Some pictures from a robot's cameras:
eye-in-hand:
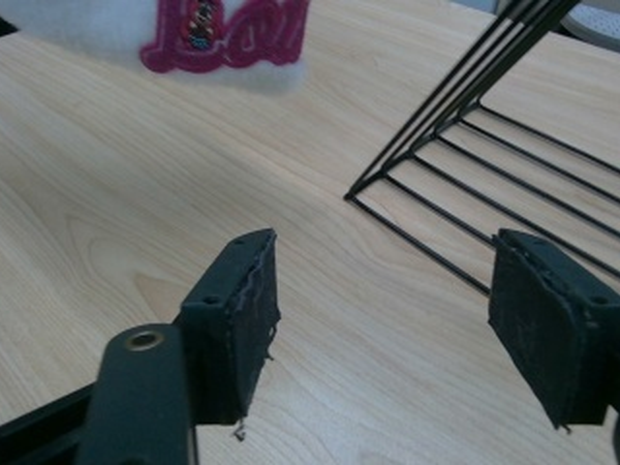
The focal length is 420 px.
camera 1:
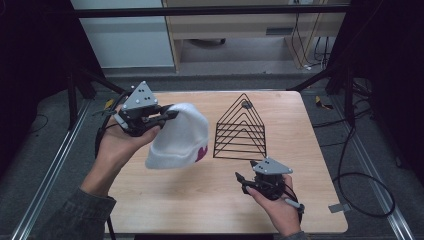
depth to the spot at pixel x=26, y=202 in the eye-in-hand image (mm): 290
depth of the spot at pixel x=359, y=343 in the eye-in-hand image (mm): 211
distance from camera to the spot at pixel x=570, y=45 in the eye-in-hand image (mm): 412
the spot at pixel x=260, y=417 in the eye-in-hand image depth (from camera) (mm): 191
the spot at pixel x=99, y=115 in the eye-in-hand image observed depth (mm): 352
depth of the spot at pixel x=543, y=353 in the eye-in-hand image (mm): 78
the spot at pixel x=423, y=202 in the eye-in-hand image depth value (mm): 270
